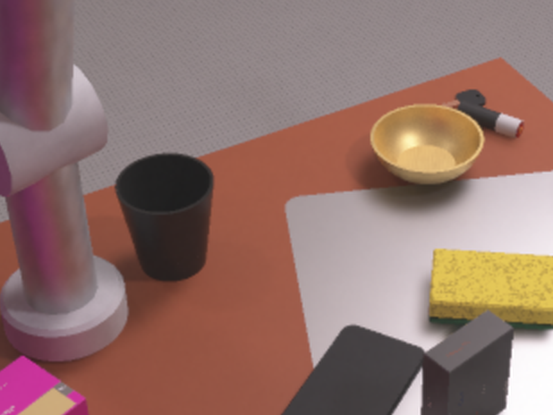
<question>Tell which is farther away: the spot at pixel <525, 124> or the spot at pixel <33, 72>. Reply in plain English.</question>
<answer>The spot at pixel <525, 124> lies farther out.</answer>
<question>Tell which is farther away: the spot at pixel <324, 43> or the bowl at <426, 143>. Reply in plain English.</question>
<answer>The spot at pixel <324, 43> lies farther out.</answer>
<question>Which is nearest the camera out of the spot at pixel <195, 228> and the spot at pixel <59, 118>? Reply in plain English.</question>
<answer>I'd say the spot at pixel <59, 118>.</answer>
